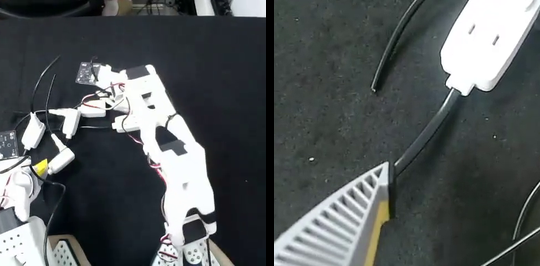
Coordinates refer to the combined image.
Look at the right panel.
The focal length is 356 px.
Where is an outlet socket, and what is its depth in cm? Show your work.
Location: (492, 16)
Opposite edges: (458, 16), (517, 50)
Apparent size = √((517 - 458)² + (50 - 16)²) = 68 px
True size ≈ 3.1 cm
Distance from the camera = focal length × true size / apparent size = 356 × 3.1 / 68 = 16.2 cm
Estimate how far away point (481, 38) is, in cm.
16.0
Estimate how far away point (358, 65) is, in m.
0.189
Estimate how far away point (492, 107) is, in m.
0.172
